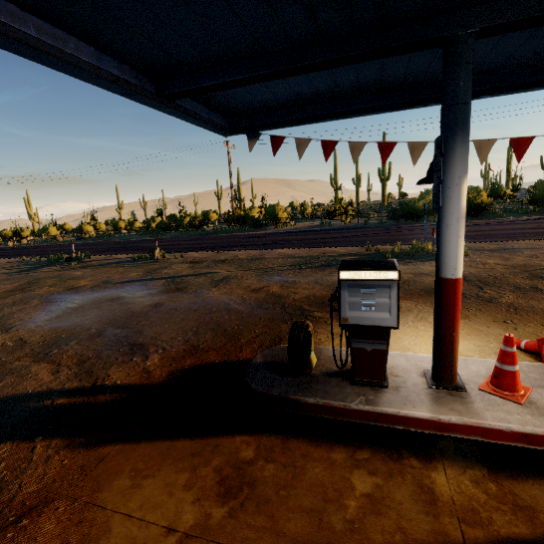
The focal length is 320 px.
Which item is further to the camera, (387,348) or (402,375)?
(402,375)

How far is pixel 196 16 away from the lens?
286 centimetres

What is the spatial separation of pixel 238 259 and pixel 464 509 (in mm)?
11888

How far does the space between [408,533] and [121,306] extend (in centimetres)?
827

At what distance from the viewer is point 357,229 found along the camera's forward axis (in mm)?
21184

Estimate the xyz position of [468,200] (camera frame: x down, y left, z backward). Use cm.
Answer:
(-501, -1370, -2264)

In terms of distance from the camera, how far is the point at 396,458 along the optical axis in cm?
326

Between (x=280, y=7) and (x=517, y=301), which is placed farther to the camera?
(x=517, y=301)

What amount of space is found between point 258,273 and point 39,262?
15.4 metres

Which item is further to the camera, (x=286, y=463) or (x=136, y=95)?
(x=136, y=95)

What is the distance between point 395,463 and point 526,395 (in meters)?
1.84

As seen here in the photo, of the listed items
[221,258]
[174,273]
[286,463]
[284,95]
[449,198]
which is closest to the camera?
[286,463]

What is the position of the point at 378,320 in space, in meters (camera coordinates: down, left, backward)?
(0.56, -1.25, -3.82)

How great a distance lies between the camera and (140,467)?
3.28 m

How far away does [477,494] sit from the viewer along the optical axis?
2.85 meters

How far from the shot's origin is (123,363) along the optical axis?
5.53 metres

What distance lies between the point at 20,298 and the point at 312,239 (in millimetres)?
13366

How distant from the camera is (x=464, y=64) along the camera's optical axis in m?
3.24

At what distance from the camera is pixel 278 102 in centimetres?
560

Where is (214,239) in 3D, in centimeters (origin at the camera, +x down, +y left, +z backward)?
(-233, 410, -2251)

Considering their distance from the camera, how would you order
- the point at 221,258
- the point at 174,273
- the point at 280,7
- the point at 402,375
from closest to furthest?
the point at 280,7 < the point at 402,375 < the point at 174,273 < the point at 221,258

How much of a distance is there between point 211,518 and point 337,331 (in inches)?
160

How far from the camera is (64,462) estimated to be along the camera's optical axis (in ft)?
11.3
